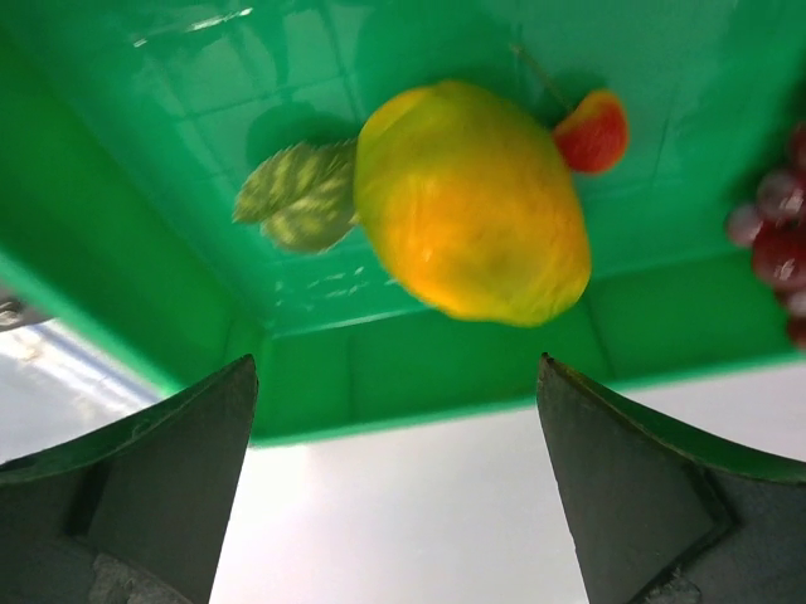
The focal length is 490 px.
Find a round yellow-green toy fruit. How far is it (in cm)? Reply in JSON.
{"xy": [469, 208], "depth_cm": 12.7}
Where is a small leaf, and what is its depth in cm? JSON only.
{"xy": [297, 194], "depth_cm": 17.8}
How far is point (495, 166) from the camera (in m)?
0.125
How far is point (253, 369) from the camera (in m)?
0.152
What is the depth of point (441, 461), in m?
0.354
